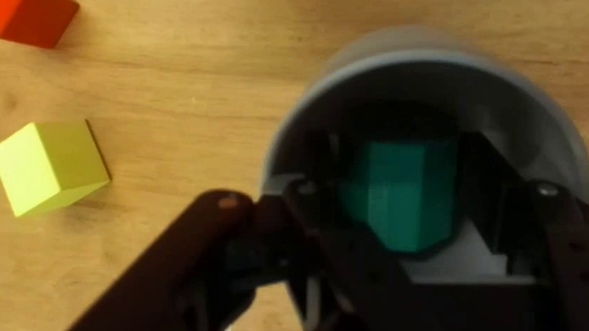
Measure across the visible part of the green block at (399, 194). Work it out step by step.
Real span ≈ 3.4 cm
Edges: (399, 141), (399, 252)
Span in pixels = 252 - 141 = 111 px
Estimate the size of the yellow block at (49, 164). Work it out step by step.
Real span ≈ 4.1 cm
Edges: (33, 122), (66, 206)
Span in pixels = √((66 - 33)² + (206 - 122)²) = 90 px
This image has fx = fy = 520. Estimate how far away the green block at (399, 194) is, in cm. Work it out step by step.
Depth = focal length × real span / span in pixels = 520 × 3.4 / 111 = 15.9 cm
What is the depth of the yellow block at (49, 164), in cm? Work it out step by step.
Depth = focal length × real span / span in pixels = 520 × 4.1 / 90 = 23.7 cm
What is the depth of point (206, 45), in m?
0.234
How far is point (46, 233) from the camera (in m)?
0.256
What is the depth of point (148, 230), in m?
0.238
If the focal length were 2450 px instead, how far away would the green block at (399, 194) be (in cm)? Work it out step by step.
Depth = focal length × real span / span in pixels = 2450 × 3.4 / 111 = 75.0 cm
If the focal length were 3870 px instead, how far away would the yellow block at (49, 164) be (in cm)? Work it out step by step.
Depth = focal length × real span / span in pixels = 3870 × 4.1 / 90 = 176.3 cm
